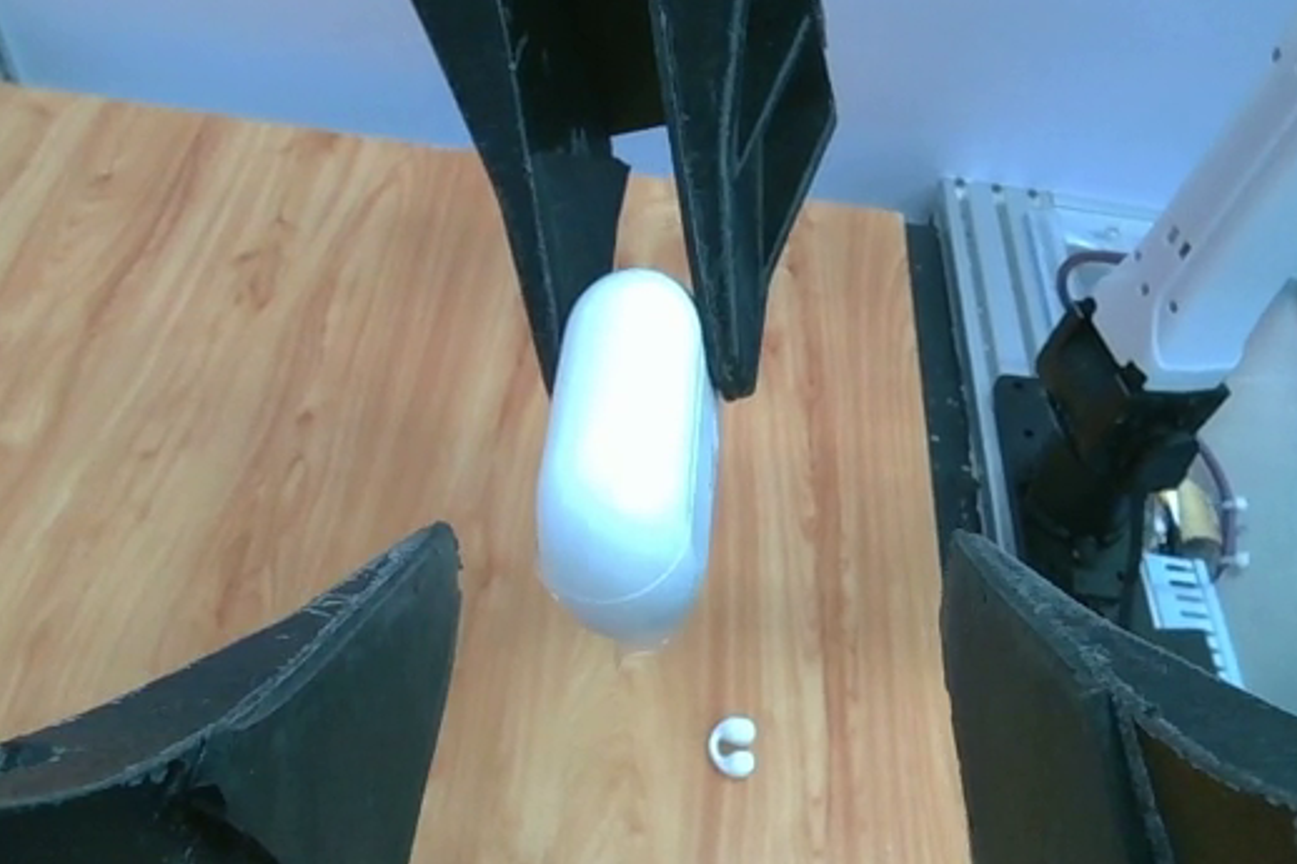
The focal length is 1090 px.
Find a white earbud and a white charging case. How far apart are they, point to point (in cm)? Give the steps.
White earbud: at (729, 740), depth: about 53.1 cm
White charging case: at (632, 414), depth: about 16.5 cm
Gap across the image: about 15.8 cm
Depth gap = 53.1 - 16.5 = 36.6 cm
Distance = sqrt(gap across the image^2 + depth gap^2) = sqrt(15.8^2 + 36.6^2) = 39.9 cm
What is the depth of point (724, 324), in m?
0.189
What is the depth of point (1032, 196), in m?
0.858
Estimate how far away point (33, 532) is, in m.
0.547
